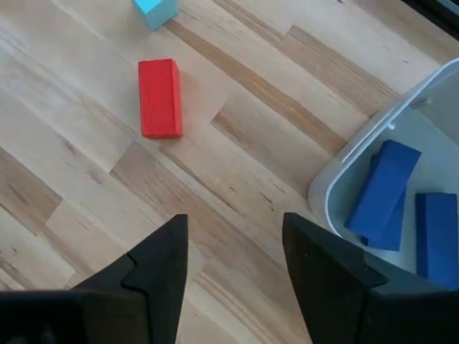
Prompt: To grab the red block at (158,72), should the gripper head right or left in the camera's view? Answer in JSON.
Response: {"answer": "left"}

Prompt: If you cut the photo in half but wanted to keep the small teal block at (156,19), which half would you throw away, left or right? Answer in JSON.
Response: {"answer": "right"}

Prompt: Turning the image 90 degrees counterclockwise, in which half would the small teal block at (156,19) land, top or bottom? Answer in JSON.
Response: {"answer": "bottom"}

